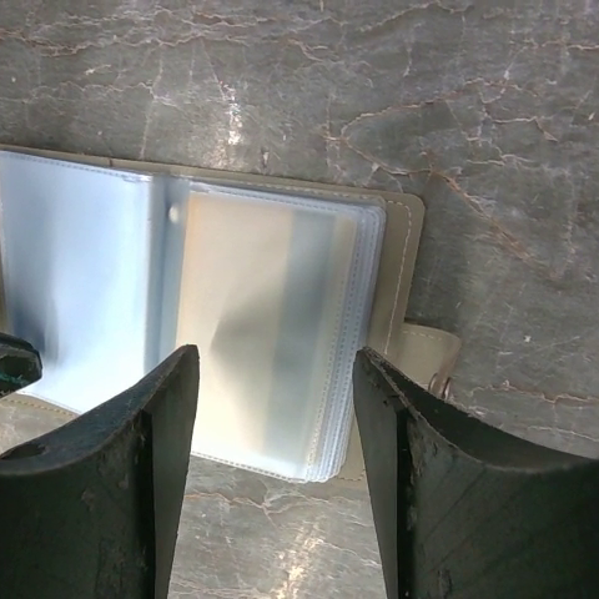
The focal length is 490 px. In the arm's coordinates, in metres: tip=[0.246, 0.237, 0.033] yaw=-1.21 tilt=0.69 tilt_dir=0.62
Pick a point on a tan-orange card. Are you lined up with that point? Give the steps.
Tan-orange card: at (247, 281)
Spot straight below the gripper: (281, 346)
Offset right in the picture ≈ -0.010 m
Offset up in the picture ≈ 0.021 m
Picture right, in the arm's axes = (cos(yaw), sin(yaw)) = (cos(-1.21), sin(-1.21)) = (0.353, -0.936)
Picture up, in the arm's axes = (-sin(yaw), cos(yaw)) = (0.936, 0.353)
Move = offset right × picture right + offset up × picture up = -0.010 × (0.353, -0.936) + 0.021 × (0.936, 0.353) = (0.016, 0.017) m
New position = tip + move = (0.246, 0.237) + (0.016, 0.017) = (0.262, 0.254) m
Length of the move = √(0.016² + 0.017²) = 0.023 m
Lined up (within 0.02 m)? 0.023 ≥ 0.02, so no
